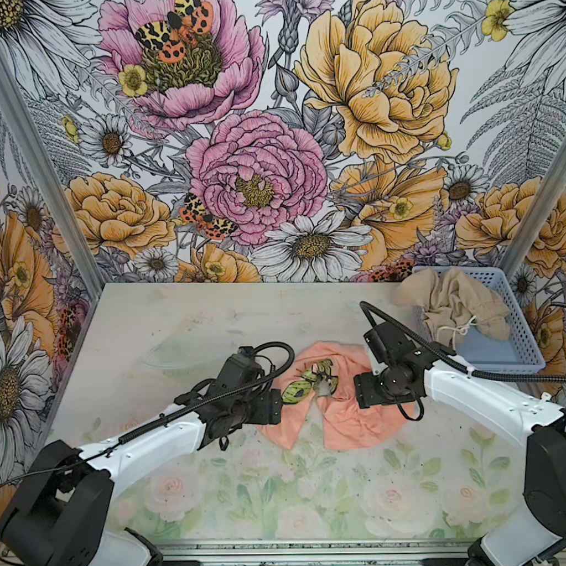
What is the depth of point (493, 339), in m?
1.108
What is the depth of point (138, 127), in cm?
92.1
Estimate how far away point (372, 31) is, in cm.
79.3
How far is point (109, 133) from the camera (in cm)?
92.9
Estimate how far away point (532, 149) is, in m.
0.964
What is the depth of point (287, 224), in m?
1.111
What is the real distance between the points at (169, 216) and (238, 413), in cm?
61.2
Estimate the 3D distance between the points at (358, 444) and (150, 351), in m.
0.568
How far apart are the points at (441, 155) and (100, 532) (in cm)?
98.2
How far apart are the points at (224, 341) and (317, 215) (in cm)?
40.8
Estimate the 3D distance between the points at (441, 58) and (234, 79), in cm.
41.2
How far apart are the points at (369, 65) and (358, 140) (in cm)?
15.3
